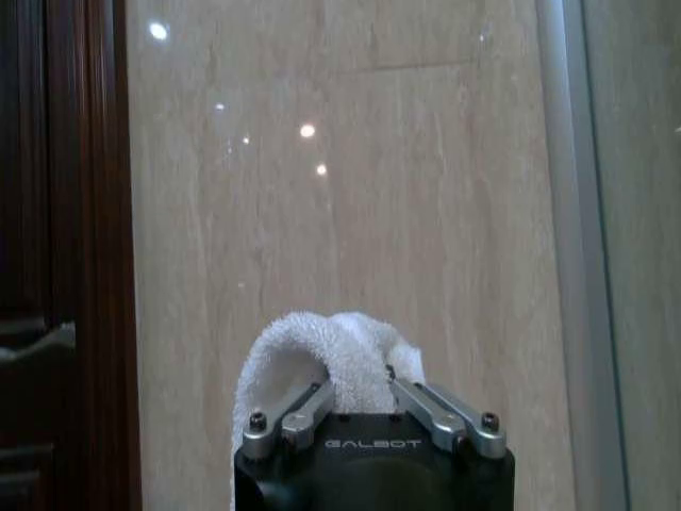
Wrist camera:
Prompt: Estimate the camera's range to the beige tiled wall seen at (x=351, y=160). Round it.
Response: around 41 centimeters

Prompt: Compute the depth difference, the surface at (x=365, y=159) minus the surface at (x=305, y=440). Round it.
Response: around 28 centimeters

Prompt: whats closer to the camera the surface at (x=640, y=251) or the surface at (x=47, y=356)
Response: the surface at (x=640, y=251)

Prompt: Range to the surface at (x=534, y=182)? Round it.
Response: around 40 centimeters

